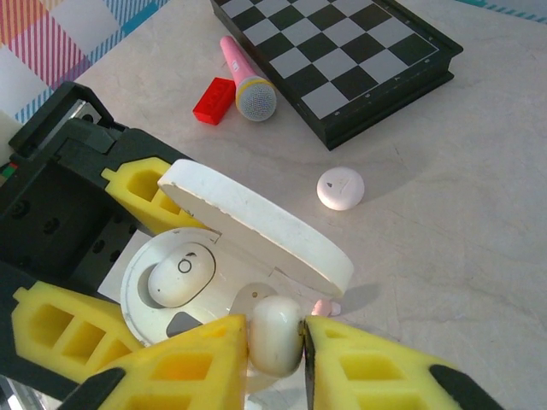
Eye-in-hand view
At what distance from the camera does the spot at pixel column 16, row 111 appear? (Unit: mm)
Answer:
585 mm
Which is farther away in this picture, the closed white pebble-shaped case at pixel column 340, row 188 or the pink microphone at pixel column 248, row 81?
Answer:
The pink microphone
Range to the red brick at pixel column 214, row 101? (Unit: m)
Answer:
0.443 m
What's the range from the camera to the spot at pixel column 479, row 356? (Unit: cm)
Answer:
27.8 cm
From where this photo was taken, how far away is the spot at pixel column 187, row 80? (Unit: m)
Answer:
0.508 m
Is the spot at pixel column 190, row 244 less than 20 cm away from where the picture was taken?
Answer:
Yes
